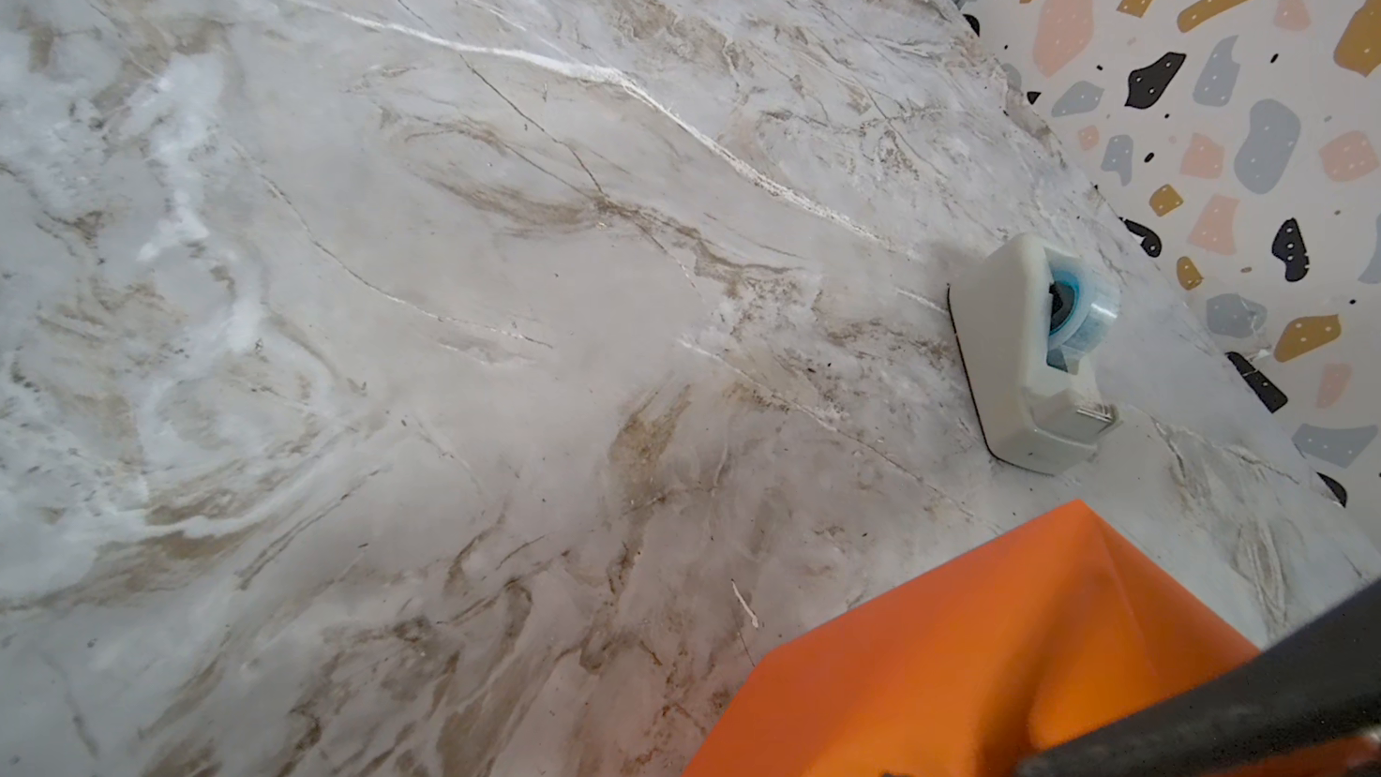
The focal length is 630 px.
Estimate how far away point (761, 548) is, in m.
0.261
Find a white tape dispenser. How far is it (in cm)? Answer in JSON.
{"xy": [1031, 308], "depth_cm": 32.9}
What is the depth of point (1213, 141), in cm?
50.6
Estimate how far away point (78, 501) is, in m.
0.185
